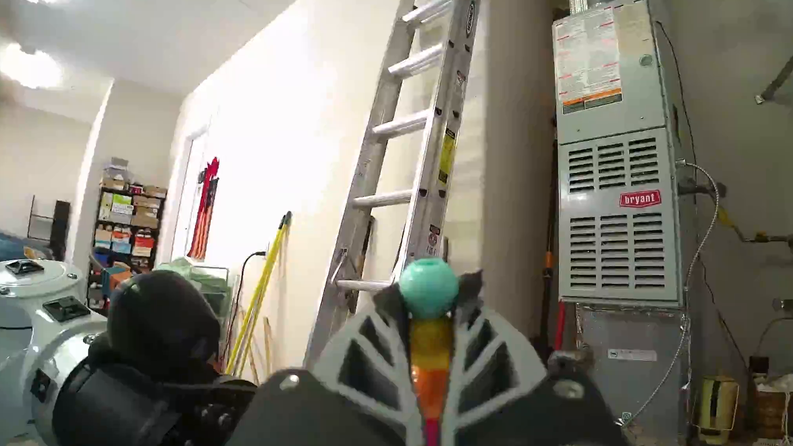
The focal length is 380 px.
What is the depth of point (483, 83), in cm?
150.2
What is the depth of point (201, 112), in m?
3.83
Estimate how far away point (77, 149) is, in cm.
471.3
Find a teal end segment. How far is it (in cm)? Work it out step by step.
Location: (429, 290)
Edge pixels: (412, 262), (446, 313)
Apparent size = √((446 − 412)² + (313 − 262)²) = 61 px
Actual size ≈ 1.6 cm
Depth = focal length × actual size / apparent size = 380 × 1.6 / 61 = 10.0 cm
